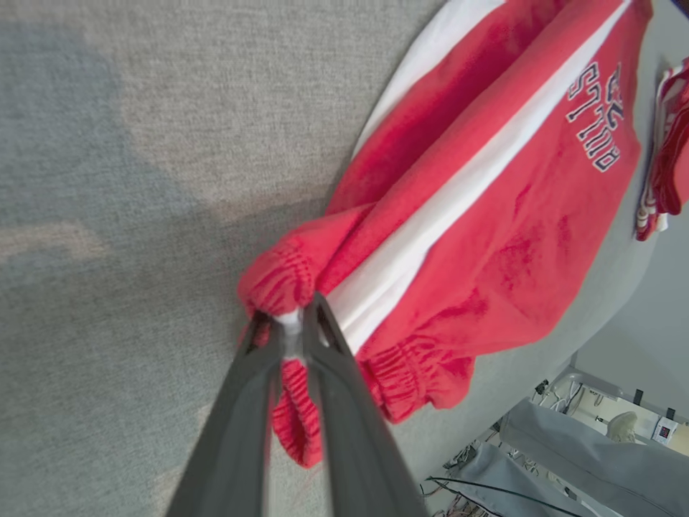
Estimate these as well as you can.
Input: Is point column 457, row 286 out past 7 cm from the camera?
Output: Yes.
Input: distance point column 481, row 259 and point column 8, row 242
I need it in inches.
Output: 7.5 in.
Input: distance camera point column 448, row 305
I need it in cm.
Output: 18.2 cm.
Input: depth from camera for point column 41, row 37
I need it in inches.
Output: 3.4 in.
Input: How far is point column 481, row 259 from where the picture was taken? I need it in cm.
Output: 18.4 cm.
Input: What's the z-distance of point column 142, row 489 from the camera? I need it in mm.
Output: 138 mm.
